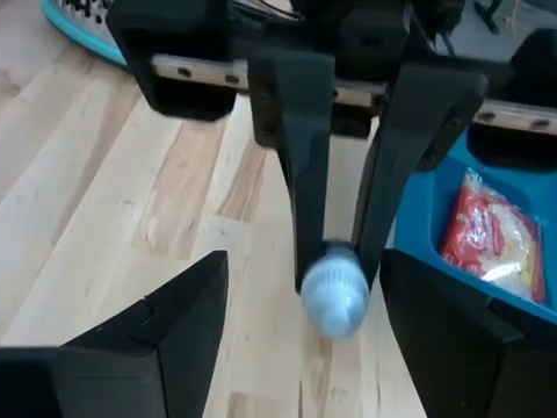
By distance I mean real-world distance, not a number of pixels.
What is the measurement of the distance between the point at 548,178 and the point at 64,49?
1.788 ft

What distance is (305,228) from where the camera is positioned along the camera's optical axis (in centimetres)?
11.7

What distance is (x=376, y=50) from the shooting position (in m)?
0.127

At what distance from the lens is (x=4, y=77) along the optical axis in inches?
12.84

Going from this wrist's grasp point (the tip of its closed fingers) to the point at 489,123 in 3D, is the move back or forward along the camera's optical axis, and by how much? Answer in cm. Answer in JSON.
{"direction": "forward", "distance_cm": 3.6}

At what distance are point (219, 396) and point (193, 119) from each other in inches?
6.30

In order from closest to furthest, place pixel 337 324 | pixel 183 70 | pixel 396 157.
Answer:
pixel 337 324 → pixel 396 157 → pixel 183 70

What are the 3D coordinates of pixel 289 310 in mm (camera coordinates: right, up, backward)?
(8, -73, -271)

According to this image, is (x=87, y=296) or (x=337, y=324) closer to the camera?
(x=337, y=324)

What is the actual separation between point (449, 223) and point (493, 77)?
0.851 feet

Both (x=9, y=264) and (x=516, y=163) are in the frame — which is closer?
(x=516, y=163)

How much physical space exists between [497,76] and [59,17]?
395mm

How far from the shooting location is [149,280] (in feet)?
0.831

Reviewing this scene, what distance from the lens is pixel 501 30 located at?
149.19 inches

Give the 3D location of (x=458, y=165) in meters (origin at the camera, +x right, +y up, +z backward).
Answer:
(0.217, 0.052, -0.452)

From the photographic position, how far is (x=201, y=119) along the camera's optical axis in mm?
175

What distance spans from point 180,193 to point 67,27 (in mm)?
211

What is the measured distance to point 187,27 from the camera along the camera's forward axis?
0.416 feet

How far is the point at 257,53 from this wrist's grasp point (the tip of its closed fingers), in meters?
0.071

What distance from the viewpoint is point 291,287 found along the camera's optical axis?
0.929 ft

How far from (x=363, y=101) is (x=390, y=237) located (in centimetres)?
21.6

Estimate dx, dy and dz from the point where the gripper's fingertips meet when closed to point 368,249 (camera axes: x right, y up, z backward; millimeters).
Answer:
(17, 6, -6)

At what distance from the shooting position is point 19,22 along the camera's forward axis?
378mm

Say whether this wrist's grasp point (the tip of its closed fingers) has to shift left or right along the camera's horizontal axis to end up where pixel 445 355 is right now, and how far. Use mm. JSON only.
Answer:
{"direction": "right", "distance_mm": 23}

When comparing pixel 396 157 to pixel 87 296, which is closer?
pixel 396 157

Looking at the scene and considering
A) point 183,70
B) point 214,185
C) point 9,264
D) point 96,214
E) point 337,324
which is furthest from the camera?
point 214,185

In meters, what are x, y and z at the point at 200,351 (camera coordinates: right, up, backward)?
(-0.016, -0.030, -0.079)
